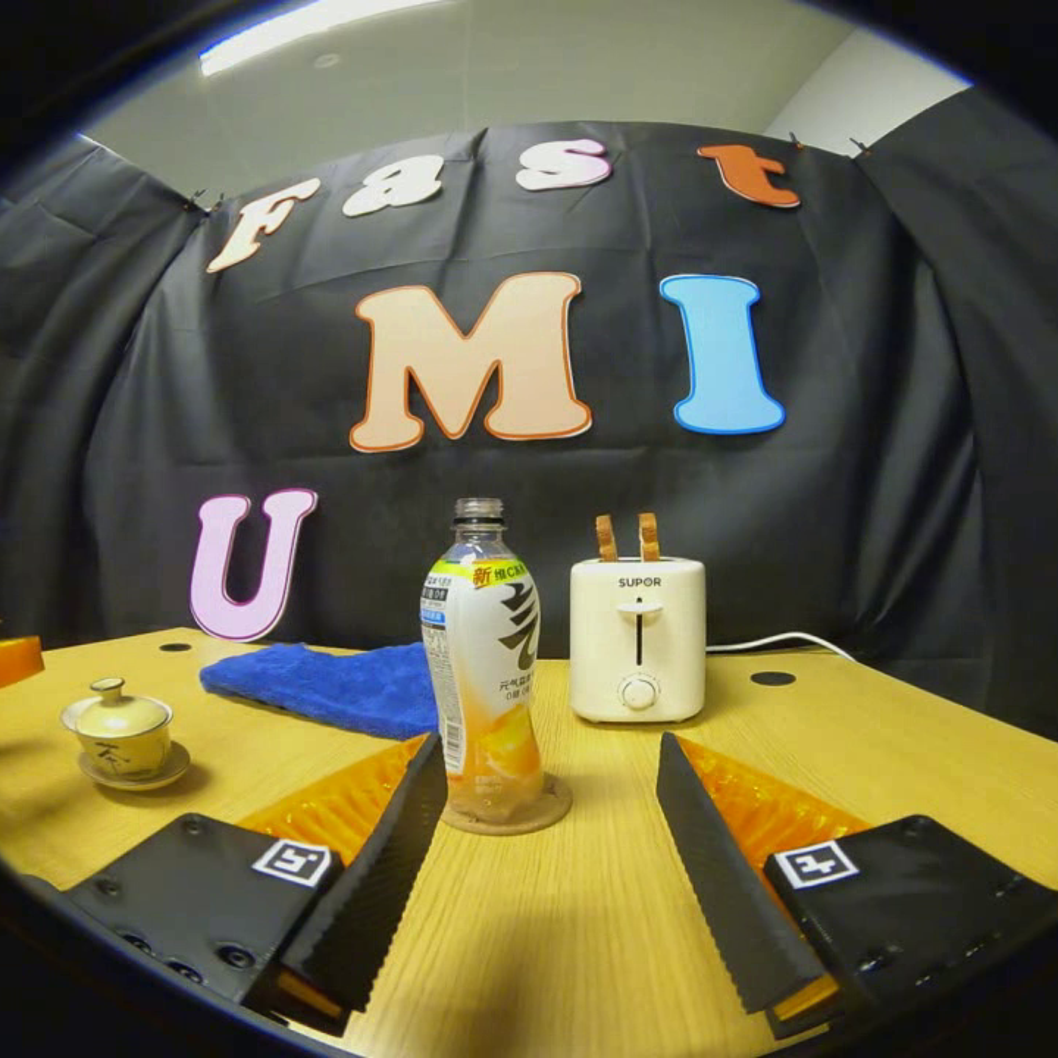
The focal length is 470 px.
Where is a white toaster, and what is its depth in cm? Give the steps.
Position in the image: (638, 637)
Edge pixels: (570, 639), (704, 639)
Size in pixels = 704 - 570 = 134 px
Real size: about 13.6 cm
Depth = focal length * real size / size in pixels = 470 * 13.6 / 134 = 47.7 cm
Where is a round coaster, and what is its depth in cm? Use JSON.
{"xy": [548, 805], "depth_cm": 28.3}
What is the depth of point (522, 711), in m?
0.259
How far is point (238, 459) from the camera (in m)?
0.753
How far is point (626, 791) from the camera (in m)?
0.323
